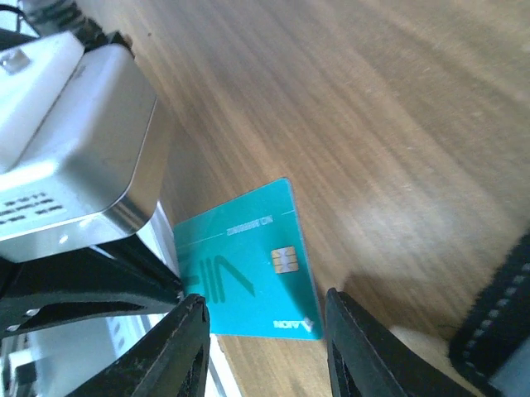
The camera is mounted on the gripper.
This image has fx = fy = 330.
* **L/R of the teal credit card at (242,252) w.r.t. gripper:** left
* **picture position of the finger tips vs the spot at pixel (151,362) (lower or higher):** higher
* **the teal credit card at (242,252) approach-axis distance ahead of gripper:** 3.5 centimeters
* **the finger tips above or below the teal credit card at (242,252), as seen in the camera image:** below
